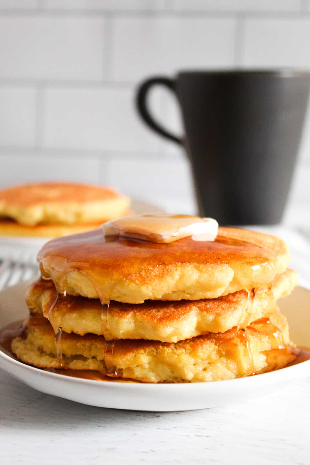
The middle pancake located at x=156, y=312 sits 346 millimetres from the camera.
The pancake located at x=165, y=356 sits 344 millimetres from the camera.
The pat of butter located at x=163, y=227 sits 377 millimetres from the camera.
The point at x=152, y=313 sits 345 millimetres from the camera.
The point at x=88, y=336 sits 362 millimetres from the camera.
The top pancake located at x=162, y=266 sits 345 millimetres from the camera.
